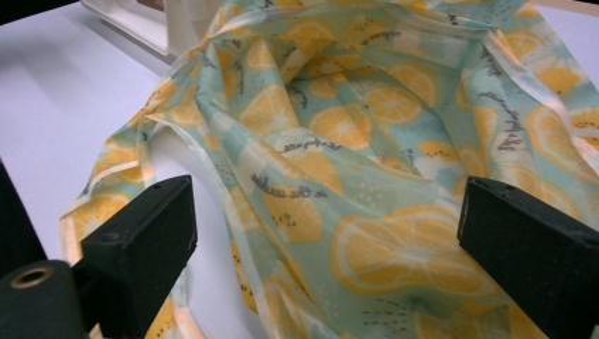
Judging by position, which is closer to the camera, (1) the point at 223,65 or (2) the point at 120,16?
(1) the point at 223,65

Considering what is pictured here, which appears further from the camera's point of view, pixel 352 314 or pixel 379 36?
pixel 379 36

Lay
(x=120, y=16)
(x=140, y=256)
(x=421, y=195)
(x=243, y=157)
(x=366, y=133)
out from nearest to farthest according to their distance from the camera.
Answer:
(x=140, y=256), (x=421, y=195), (x=243, y=157), (x=366, y=133), (x=120, y=16)

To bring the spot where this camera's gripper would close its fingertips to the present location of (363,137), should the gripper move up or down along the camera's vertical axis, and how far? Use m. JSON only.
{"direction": "up", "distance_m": 0.030}

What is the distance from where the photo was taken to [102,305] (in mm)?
60

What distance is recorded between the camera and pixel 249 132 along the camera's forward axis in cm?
14.5

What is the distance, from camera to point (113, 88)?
0.300m

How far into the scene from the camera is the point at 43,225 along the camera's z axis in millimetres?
199

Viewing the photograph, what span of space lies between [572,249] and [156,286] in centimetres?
8.9

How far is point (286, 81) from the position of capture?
0.828 feet

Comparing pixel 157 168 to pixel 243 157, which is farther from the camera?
pixel 157 168

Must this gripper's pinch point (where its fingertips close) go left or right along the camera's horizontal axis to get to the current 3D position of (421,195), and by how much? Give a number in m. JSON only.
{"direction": "right", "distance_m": 0.034}

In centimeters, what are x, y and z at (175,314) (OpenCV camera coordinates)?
(-6.1, 7.1, 15.0)

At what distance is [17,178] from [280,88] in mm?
210

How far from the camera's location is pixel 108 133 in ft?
0.838

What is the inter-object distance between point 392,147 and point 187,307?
0.513 ft

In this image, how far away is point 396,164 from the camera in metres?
0.202

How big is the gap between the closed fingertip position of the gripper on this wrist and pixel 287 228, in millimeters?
23

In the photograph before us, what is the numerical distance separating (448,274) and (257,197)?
78 millimetres

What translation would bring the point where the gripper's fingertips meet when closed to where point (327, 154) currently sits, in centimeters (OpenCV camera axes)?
(0.4, -1.3, 3.3)

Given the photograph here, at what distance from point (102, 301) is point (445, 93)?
239 millimetres

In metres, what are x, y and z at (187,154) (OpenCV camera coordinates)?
(-0.084, -0.011, 0.232)

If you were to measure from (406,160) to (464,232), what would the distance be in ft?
0.370

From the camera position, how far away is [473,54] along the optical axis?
20.2cm

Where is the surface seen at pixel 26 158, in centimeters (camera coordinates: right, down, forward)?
(-21.7, -0.8, 24.2)

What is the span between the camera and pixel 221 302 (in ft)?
0.516

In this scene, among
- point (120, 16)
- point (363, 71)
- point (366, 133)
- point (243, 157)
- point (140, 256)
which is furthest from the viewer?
point (120, 16)
